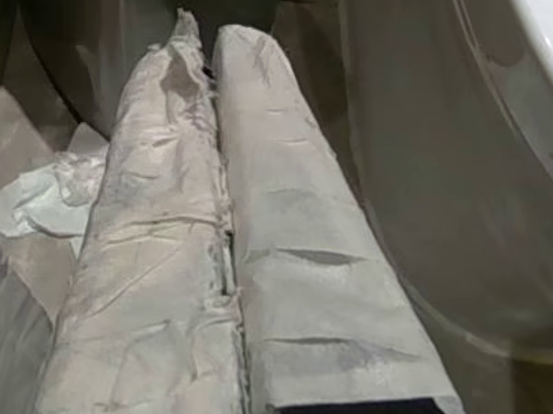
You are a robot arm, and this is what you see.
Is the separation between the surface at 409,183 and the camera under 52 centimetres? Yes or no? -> No.
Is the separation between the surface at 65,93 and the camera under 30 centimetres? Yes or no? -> No.
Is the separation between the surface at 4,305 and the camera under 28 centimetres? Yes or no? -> No.
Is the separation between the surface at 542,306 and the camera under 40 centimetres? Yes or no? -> No.
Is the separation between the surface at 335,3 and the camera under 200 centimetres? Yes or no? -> Yes.
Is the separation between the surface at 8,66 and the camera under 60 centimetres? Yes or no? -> No.
